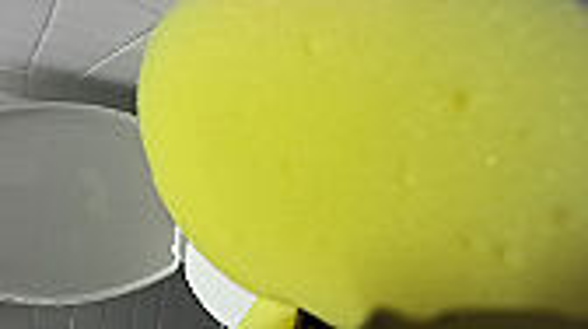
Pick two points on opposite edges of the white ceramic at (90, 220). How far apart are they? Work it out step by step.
Actual size ≈ 37.8 cm
Edges: (90, 106), (90, 299)
Size in the image = 299 − 106 = 193 px
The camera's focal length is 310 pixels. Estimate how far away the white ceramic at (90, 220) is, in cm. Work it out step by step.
Distance from the camera = focal length × actual size ÷ size in the image = 310 × 37.8 ÷ 193 = 60.7 cm
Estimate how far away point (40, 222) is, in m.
0.58
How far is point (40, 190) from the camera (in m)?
0.58
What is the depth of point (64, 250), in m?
0.60
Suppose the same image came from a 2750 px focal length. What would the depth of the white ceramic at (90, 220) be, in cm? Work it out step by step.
Distance from the camera = focal length × actual size ÷ size in the image = 2750 × 37.8 ÷ 193 = 538.6 cm
